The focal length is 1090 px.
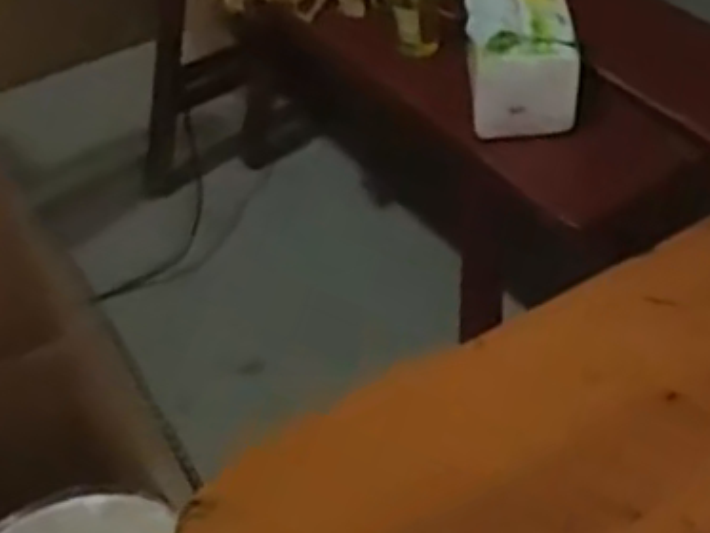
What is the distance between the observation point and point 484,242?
3.310 ft

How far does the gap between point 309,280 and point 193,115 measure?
31.3cm

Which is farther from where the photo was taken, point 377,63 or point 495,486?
point 377,63

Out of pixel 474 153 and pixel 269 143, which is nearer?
pixel 474 153

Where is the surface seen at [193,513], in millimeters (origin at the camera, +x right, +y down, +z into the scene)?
(-67, 103, 483)

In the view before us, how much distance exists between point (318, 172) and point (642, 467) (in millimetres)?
1337

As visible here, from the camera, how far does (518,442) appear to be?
465mm

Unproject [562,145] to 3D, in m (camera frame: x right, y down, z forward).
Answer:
(0.188, -0.109, 0.968)

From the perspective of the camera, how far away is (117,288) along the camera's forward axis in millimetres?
1548

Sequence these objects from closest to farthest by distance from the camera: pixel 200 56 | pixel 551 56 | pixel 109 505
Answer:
pixel 109 505 → pixel 551 56 → pixel 200 56

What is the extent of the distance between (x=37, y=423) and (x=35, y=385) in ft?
0.113

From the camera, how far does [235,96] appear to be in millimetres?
1686

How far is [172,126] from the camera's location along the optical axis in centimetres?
161.4

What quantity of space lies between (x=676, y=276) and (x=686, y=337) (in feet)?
0.134

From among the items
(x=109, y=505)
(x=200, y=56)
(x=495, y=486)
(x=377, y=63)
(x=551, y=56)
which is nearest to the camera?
(x=495, y=486)

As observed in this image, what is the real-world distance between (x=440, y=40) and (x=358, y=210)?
688mm

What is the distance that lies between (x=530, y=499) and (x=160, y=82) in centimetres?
125.5

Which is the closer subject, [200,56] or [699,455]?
[699,455]

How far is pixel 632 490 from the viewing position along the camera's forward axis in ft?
1.495

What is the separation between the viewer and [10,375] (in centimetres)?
94.2

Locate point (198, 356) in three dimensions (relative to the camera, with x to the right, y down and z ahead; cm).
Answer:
(-22.1, 12.7, 162.0)

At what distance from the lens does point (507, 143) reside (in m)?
0.979

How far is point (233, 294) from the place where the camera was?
1.653 m
